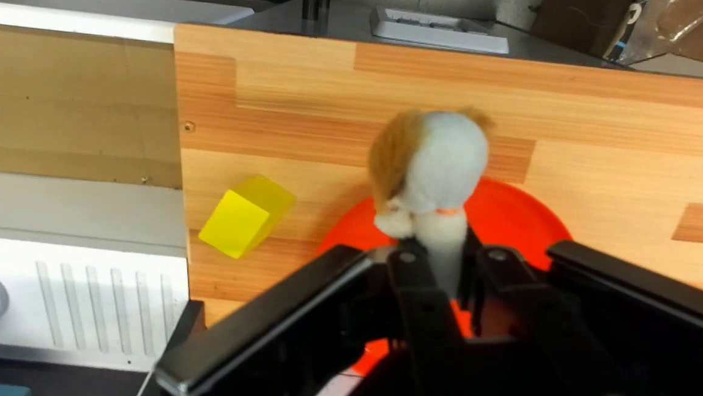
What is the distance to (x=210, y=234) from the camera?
275 mm

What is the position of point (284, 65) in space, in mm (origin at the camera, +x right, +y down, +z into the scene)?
(-39, -77, 262)

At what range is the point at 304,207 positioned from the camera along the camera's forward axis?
0.307 metres

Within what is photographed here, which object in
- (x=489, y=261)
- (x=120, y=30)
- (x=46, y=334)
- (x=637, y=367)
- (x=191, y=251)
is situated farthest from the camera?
(x=46, y=334)

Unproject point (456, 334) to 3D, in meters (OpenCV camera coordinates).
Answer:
(0.021, 0.027, 0.089)

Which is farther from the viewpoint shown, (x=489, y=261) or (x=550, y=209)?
(x=550, y=209)

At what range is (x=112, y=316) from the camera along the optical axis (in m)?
0.358

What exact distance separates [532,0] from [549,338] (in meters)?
0.800

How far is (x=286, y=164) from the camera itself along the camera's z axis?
0.958 feet

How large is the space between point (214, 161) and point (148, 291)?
0.127 m

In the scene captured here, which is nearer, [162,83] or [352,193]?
[352,193]

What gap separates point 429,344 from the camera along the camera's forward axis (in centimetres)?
8.5

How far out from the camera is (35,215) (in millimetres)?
358

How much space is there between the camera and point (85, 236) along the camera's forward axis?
34.1 cm

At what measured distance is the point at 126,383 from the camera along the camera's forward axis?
1.217 feet

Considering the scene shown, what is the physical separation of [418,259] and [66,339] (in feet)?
1.186

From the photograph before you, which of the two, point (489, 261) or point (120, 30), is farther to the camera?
point (120, 30)

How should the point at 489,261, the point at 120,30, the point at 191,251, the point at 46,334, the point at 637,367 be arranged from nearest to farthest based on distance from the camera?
1. the point at 637,367
2. the point at 489,261
3. the point at 120,30
4. the point at 191,251
5. the point at 46,334

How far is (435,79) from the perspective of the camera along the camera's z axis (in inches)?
10.32

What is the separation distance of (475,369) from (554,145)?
23.6 cm

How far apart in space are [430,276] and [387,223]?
0.041 meters

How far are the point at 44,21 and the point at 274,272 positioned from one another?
8.51 inches

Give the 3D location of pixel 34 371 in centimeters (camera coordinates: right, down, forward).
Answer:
(-25.9, 14.2, 37.2)
